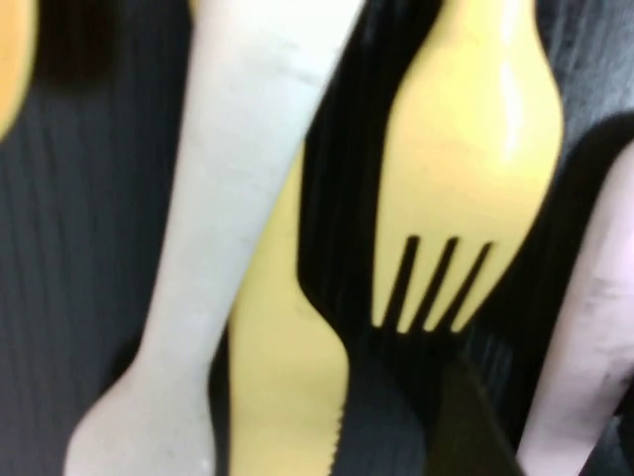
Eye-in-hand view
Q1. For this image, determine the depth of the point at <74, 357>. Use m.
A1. about 0.11 m

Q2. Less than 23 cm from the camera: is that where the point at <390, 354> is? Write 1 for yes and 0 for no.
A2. 1

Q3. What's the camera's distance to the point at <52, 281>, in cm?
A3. about 10 cm

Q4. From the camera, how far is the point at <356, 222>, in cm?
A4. about 10 cm

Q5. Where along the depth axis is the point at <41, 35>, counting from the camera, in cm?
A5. about 8 cm

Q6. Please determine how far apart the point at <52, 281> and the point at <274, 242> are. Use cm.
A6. about 4 cm

